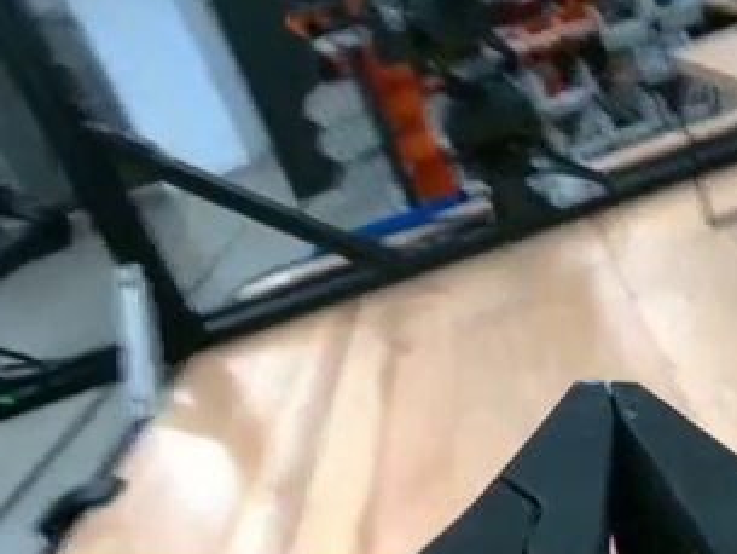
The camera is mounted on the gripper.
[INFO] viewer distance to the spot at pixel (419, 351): 24.5 inches.
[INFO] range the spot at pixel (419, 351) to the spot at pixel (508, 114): 9.5 inches.
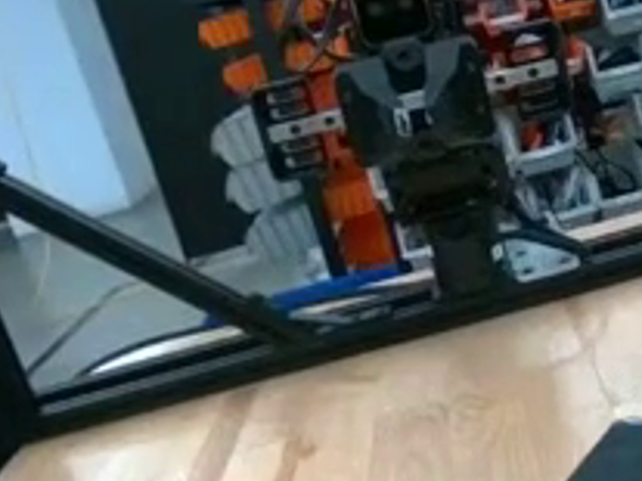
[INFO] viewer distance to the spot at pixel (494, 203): 29.6 inches.
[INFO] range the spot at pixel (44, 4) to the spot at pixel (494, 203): 186.1 inches.
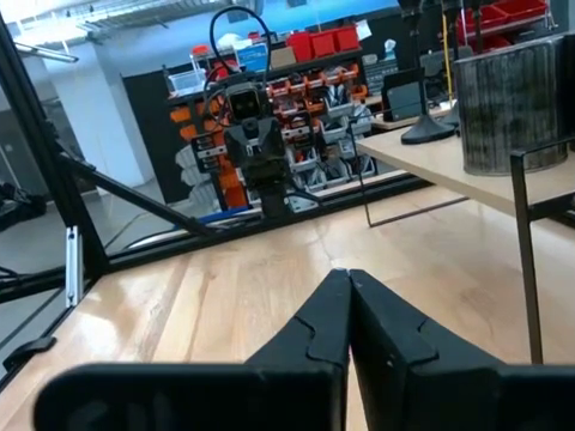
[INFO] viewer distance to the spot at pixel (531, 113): 10.4 inches.
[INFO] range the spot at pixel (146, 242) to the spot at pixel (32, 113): 12.7 inches.
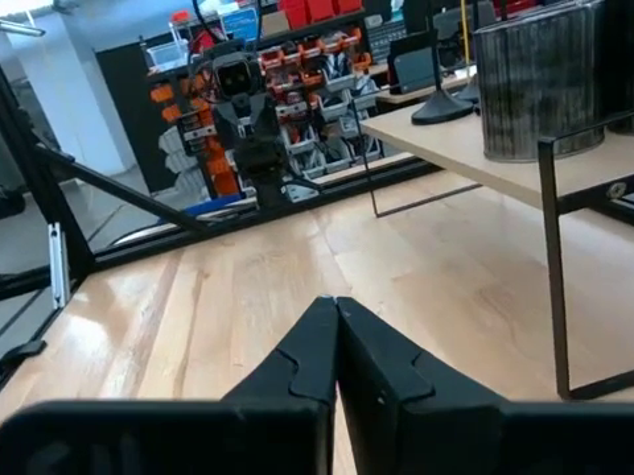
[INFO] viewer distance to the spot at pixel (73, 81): 174.0 inches.
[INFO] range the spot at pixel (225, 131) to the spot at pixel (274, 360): 20.6 inches.
